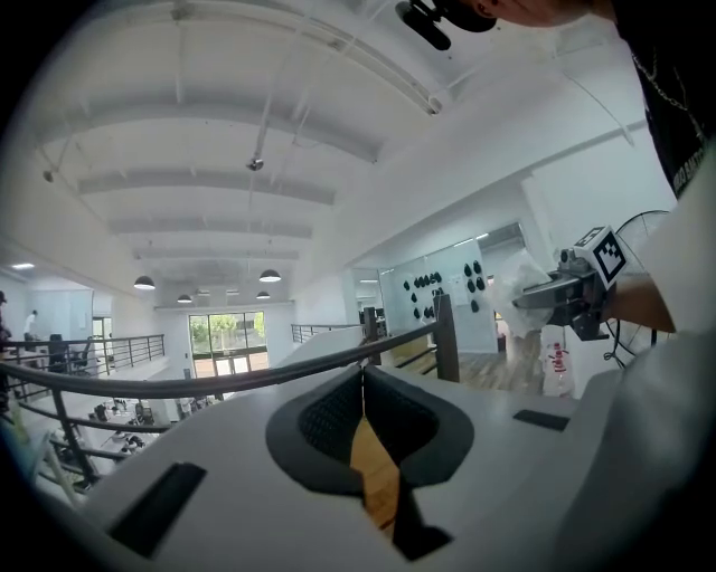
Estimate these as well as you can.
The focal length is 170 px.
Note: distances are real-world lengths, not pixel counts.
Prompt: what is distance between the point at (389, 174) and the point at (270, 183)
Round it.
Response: 2.2 meters.

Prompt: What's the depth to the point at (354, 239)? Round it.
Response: 3.0 meters.

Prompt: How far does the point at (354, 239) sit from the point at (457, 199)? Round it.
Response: 1.9 meters.

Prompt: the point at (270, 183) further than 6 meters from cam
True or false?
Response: False.

